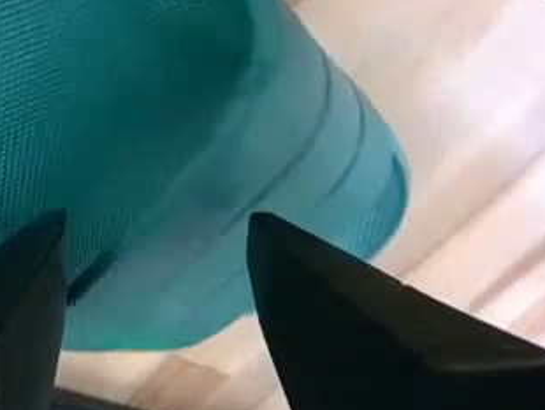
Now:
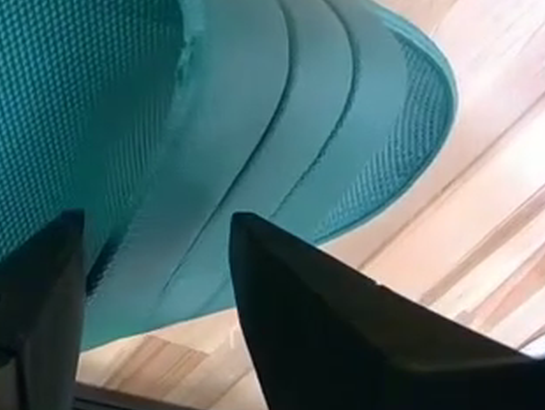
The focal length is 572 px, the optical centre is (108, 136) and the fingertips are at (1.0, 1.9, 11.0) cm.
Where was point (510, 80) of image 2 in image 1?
[536, 111]
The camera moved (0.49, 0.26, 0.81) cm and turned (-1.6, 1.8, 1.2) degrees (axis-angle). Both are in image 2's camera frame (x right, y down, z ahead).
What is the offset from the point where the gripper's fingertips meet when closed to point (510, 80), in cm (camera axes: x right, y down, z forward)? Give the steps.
In image 1: (536, 111)
Lens distortion: small
Corrected for the turn = (536, 111) rotated by (1.6, -1.8, -1.2) degrees = (509, 87)
Disparity in y = 87 - 80 = 7 px, too small to triangulate
Depth ≈ 22.8 cm
Right of the camera ≈ 16.2 cm
Down from the camera ≈ -2.3 cm
Offset = (right, down, depth) - fingertips = (16.2, -2.3, 22.8) - (1.0, 1.9, 11.0) = (15.2, -4.2, 11.8) cm
Between the fingers? no
